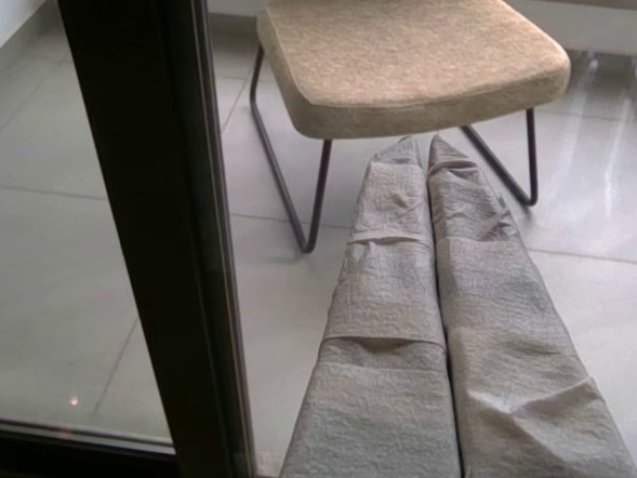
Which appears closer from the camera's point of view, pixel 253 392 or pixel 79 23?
pixel 79 23

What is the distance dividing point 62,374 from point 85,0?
3.351ft

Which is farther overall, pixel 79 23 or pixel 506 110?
pixel 506 110

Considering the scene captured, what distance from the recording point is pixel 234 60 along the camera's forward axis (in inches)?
81.54

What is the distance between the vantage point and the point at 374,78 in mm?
1416

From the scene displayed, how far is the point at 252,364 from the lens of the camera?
1.411 meters

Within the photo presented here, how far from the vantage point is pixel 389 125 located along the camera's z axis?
1.337 meters

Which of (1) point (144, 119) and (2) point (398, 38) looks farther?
(2) point (398, 38)

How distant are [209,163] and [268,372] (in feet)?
2.656

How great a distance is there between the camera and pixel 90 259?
5.246 ft

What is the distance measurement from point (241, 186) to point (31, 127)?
625 millimetres

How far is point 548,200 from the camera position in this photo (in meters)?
1.710

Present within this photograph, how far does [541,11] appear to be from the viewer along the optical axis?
1983mm

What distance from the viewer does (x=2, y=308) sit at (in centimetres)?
151.2

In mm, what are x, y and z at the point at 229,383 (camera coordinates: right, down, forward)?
(-112, 190, 927)

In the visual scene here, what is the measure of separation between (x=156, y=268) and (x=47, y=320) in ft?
2.783

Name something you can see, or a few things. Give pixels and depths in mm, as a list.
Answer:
- chair (384, 23): 1589 mm

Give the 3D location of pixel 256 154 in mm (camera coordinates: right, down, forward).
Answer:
(-152, -211, 1811)
